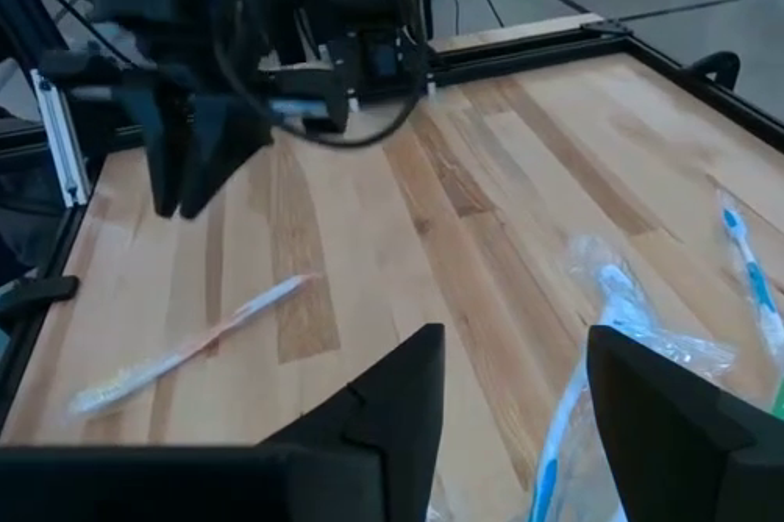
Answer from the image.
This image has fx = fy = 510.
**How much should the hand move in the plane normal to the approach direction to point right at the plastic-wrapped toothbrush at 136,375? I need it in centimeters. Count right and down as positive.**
-25.5, 15.5

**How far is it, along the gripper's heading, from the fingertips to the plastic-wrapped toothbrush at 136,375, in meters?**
0.220

